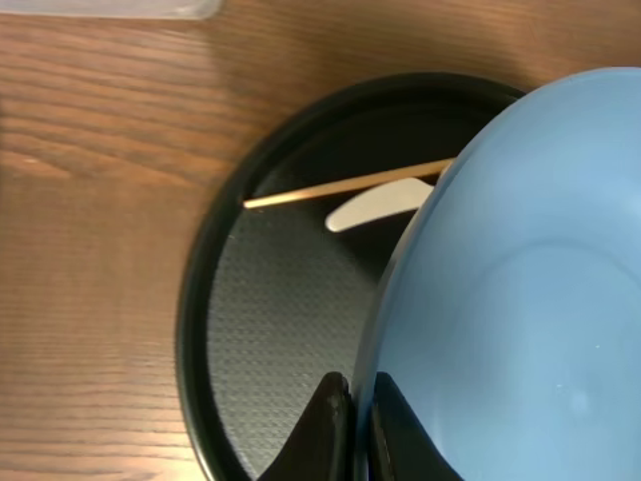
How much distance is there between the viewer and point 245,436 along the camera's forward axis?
27.9 cm

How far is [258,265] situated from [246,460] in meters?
0.124

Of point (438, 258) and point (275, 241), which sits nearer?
point (438, 258)

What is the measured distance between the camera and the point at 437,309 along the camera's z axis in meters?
0.120

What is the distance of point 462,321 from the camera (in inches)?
4.91

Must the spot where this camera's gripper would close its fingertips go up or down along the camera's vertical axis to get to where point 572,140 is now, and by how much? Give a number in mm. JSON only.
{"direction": "up", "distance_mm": 65}

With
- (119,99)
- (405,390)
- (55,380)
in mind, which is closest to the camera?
(405,390)

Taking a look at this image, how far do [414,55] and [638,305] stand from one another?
250 mm

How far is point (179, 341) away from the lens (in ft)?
0.875

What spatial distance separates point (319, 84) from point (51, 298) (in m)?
0.224

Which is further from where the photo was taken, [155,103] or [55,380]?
[155,103]

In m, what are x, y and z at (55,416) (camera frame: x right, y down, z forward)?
(-0.158, 0.105, 0.272)

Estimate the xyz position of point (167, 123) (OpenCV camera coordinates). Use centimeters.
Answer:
(-10.2, -7.8, 30.0)

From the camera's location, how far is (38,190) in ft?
0.935

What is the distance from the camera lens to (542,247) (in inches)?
5.43

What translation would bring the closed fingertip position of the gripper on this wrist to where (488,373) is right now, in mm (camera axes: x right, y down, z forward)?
(43, 6, 32)

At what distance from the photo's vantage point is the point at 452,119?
32.0 cm

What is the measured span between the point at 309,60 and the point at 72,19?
0.157 meters

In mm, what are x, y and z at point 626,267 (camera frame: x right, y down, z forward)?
(112, 10, 148)

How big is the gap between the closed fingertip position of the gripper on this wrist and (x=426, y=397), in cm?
3.4

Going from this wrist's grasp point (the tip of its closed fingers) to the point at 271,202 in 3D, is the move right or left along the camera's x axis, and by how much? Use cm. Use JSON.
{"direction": "left", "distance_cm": 4.0}

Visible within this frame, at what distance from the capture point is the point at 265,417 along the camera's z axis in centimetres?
28.2

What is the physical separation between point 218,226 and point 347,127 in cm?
11.3

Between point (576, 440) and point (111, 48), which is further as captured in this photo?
point (111, 48)

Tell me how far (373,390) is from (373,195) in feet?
0.758

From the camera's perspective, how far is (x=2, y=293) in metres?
0.276

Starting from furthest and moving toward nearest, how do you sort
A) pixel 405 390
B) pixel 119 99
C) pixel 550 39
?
pixel 550 39 > pixel 119 99 > pixel 405 390
